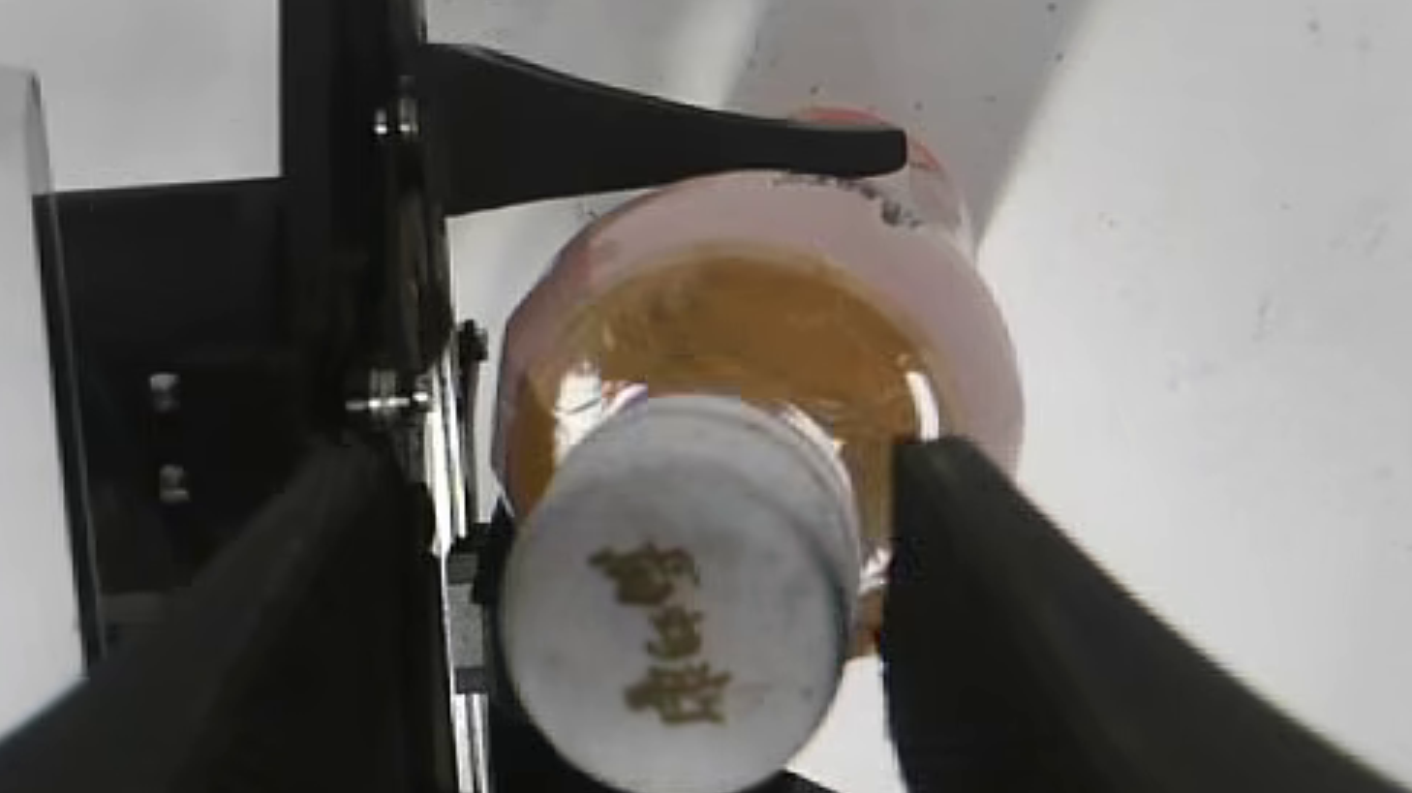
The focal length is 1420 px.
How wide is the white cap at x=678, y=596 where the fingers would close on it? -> 2.6cm
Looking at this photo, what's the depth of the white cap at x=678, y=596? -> 10.3cm
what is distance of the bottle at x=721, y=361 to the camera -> 14.1cm
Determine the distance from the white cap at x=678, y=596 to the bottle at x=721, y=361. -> 4.1cm
